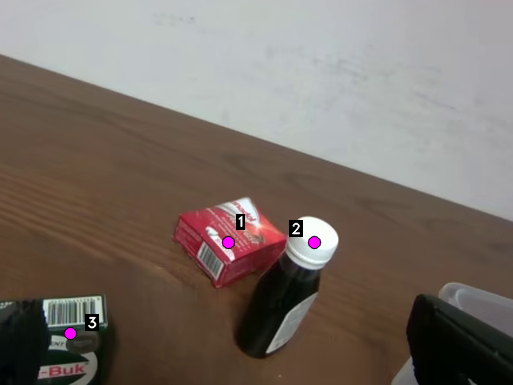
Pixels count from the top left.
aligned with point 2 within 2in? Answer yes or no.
no
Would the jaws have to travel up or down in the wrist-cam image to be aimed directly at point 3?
down
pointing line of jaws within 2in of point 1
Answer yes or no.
no
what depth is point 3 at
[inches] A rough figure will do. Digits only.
8
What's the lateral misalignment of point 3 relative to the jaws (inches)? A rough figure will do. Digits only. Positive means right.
-3
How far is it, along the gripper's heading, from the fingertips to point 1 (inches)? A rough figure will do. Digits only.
8
